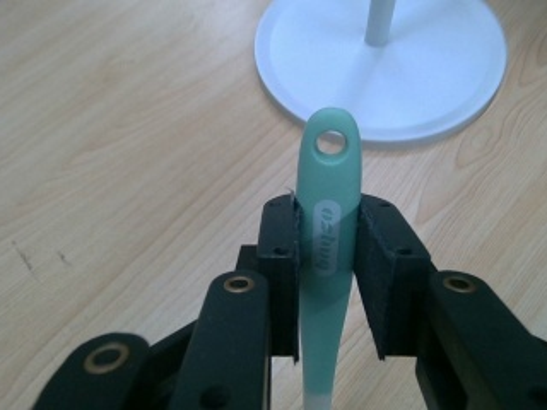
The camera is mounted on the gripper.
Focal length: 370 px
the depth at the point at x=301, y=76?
Approximately 30 cm.
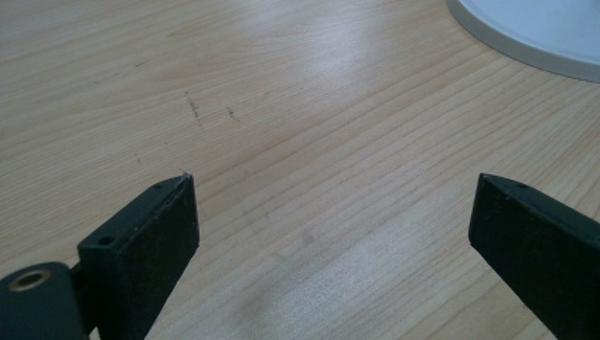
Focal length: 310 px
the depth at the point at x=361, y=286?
Approximately 13 cm.
